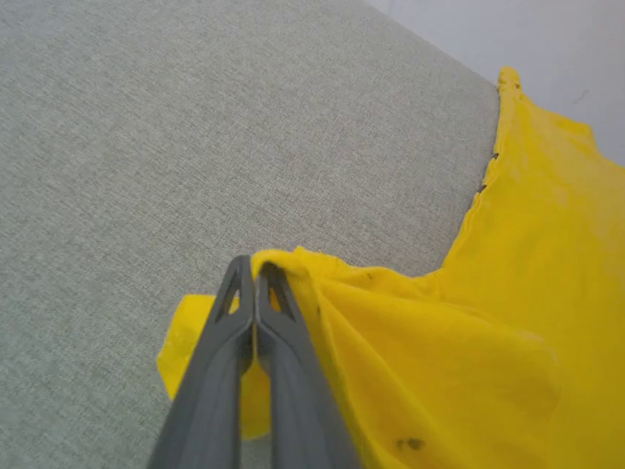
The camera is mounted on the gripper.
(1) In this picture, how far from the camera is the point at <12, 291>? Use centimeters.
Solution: Somewhere near 12.0cm.
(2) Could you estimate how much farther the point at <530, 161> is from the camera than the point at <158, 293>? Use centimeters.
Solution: Close to 11.6cm.
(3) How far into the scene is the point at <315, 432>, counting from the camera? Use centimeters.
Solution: 5.8cm or so.
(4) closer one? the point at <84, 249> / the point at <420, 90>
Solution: It looks like the point at <84, 249> is nearer.
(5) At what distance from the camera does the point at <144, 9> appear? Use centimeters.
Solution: Roughly 20.9cm.
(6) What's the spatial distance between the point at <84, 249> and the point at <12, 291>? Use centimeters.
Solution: Roughly 2.8cm in a straight line.
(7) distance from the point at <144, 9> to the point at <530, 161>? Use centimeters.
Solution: That's roughly 26.9cm.
